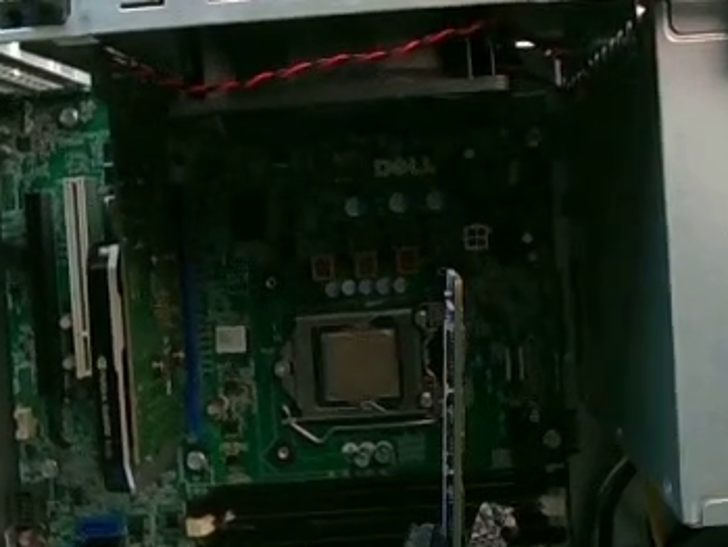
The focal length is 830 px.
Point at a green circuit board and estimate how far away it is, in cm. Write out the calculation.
Position in the image: (282, 251)
Edges: (12, 372), (564, 349)
Apparent size = √((564 - 12)² + (372 - 349)²) = 552 px
Physical size ≈ 24.3 cm
Distance from the camera = focal length × physical size / apparent size = 830 × 24.3 / 552 = 36.5 cm
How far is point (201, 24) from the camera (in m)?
0.205
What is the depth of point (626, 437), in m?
0.279
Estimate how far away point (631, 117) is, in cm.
25.0
